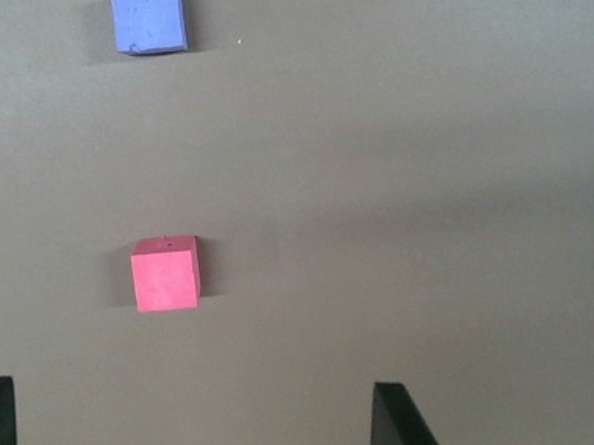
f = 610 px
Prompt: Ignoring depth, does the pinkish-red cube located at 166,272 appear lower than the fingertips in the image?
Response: No.

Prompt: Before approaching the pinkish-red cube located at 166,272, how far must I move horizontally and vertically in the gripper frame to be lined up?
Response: Move 55 millimeters to the left and 58 millimeters down.

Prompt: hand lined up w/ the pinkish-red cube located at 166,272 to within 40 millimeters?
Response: no

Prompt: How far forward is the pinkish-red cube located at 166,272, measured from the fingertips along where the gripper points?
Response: 424 millimeters ahead.

